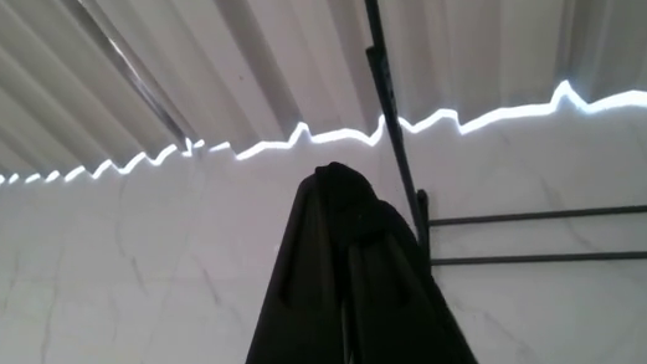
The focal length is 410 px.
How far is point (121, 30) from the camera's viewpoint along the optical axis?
1.432 m

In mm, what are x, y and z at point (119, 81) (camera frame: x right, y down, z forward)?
(-837, -414, 1619)

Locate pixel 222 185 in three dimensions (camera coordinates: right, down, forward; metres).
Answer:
(-0.418, 0.017, 1.664)

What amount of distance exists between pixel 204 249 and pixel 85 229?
0.656 metres

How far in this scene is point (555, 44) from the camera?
4.188 ft

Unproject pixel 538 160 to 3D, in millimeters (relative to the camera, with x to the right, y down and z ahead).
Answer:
(687, -66, 1352)

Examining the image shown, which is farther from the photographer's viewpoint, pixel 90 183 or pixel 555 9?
pixel 90 183

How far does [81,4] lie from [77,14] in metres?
0.048

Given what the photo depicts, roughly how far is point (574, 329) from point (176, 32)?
4.969ft

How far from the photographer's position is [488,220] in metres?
1.277

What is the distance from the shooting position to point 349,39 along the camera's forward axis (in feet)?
4.491

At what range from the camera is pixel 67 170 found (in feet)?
6.681

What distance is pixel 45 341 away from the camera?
1.390 m

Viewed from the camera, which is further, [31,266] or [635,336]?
[31,266]

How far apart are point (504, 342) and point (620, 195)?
55.5cm

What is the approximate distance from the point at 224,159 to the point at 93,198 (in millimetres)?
676

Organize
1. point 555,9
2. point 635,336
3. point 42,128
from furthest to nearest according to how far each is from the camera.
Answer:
1. point 42,128
2. point 555,9
3. point 635,336

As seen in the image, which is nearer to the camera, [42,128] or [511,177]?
[511,177]

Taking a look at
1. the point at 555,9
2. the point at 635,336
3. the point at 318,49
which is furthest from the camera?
the point at 318,49

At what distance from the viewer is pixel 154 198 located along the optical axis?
172.9 centimetres

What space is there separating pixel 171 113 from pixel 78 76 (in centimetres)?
39.6

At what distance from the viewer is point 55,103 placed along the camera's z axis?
5.671 feet

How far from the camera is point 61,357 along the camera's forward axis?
1324 mm
